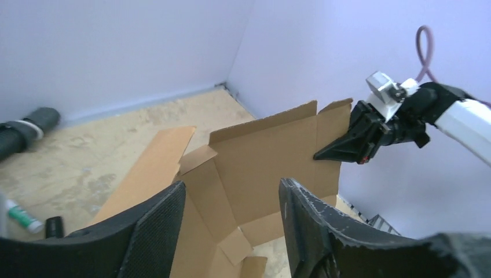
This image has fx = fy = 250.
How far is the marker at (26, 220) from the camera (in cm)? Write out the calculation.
Actual size ~ 7.9 cm
Edge pixels: (6, 204), (40, 231)
Apparent size = sqrt((40 - 6)**2 + (231 - 204)**2) = 43 px
Distance = focal length * actual size / apparent size = 250 * 7.9 / 43 = 45.9 cm
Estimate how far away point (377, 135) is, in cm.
41.8
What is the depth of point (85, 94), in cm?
63.6
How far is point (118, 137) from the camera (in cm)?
65.0
